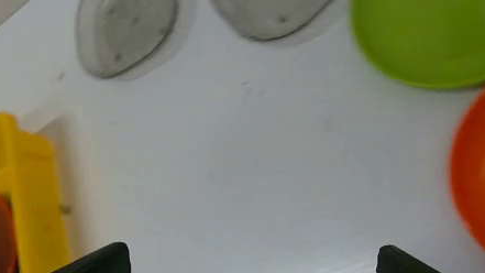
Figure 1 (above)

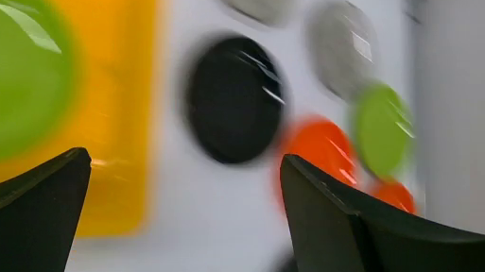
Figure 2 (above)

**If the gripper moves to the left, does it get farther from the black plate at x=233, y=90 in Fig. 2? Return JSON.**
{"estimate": true}

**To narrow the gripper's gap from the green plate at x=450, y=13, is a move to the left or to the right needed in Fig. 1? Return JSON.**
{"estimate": "right"}

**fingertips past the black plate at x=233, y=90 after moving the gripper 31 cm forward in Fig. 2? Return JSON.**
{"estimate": true}

